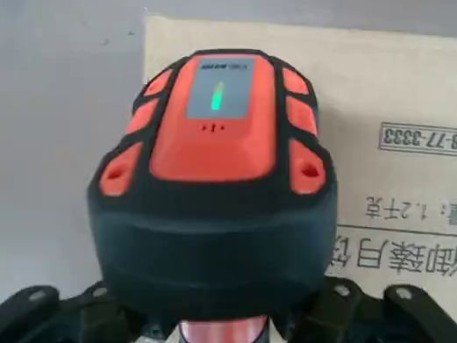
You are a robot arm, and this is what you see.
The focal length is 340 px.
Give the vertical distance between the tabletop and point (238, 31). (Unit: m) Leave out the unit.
0.236
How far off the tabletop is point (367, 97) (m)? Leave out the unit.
0.237
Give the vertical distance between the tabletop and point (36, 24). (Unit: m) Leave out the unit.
0.000
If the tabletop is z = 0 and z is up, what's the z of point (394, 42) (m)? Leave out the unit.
0.237
